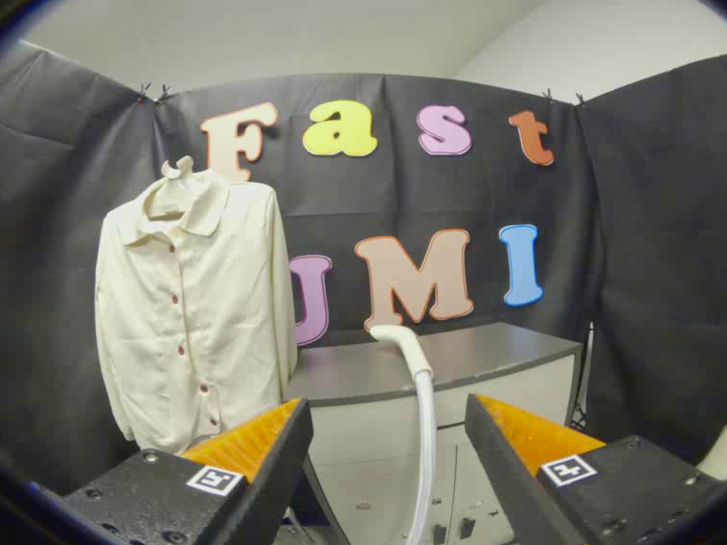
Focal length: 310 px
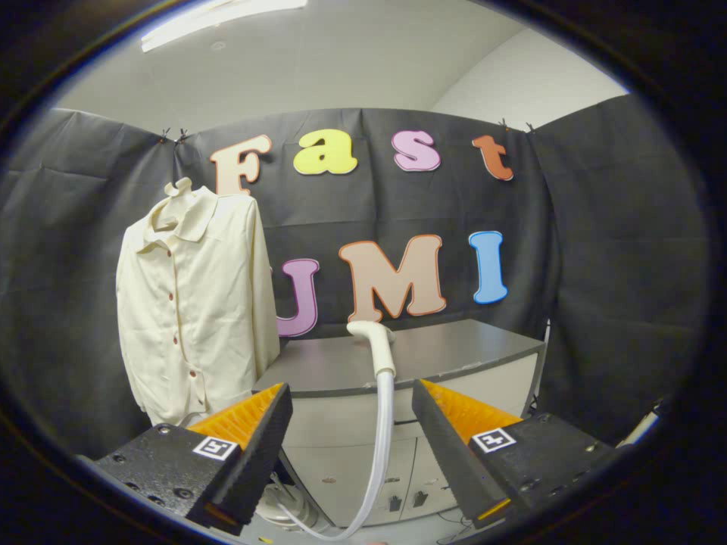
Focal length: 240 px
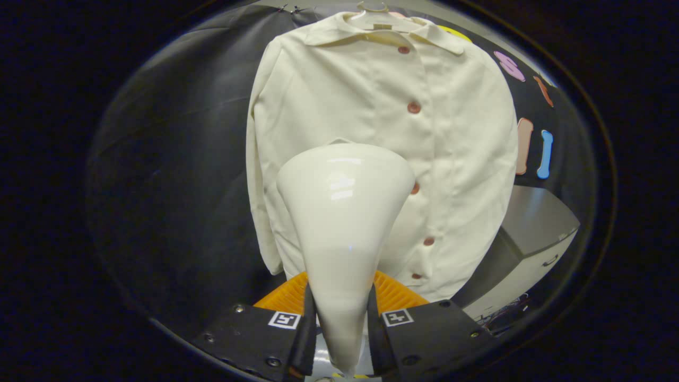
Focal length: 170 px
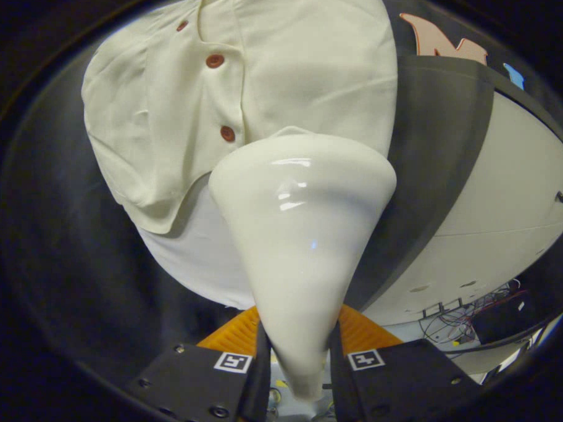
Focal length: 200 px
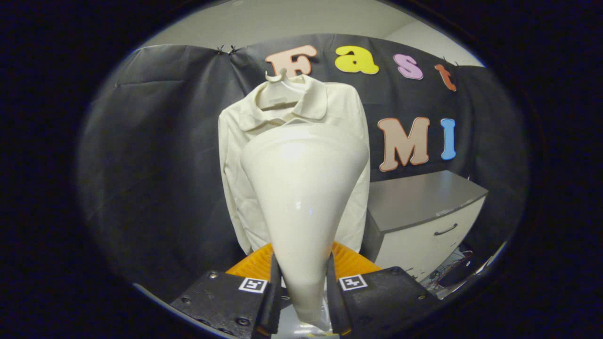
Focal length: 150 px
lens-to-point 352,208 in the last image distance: 0.314 meters
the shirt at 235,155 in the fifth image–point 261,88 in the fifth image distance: 0.194 meters
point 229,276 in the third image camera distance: 0.283 meters
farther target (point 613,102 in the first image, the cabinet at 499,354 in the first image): Point 613,102 in the first image
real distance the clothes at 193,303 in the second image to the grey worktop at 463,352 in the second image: 0.557 meters
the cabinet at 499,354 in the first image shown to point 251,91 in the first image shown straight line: 1.221 meters
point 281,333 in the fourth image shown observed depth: 0.086 meters
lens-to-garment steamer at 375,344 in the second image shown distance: 0.458 meters
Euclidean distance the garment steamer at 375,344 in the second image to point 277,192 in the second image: 0.701 meters
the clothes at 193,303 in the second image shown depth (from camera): 0.380 meters
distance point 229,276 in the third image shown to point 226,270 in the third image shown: 0.021 meters
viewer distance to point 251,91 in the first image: 0.889 meters
